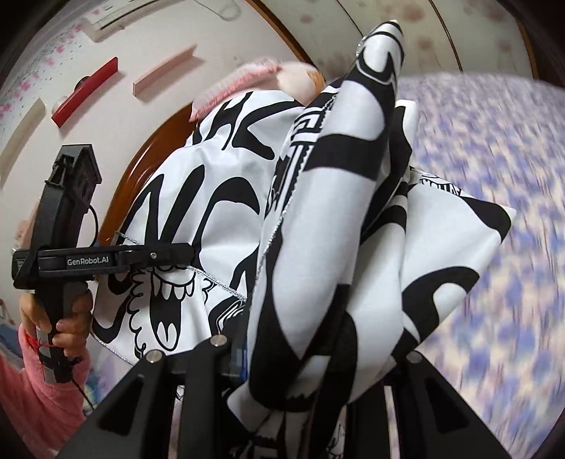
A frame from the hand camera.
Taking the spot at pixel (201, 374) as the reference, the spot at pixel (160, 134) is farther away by 84.4 centimetres.
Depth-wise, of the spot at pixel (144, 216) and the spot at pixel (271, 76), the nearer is the spot at pixel (144, 216).
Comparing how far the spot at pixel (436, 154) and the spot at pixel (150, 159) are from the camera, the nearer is the spot at pixel (436, 154).
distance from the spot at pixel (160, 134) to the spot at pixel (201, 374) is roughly 121.5 centimetres
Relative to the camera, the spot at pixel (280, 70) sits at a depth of 75.6 centimetres.
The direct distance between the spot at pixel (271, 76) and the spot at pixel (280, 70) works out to 14.9 centimetres.
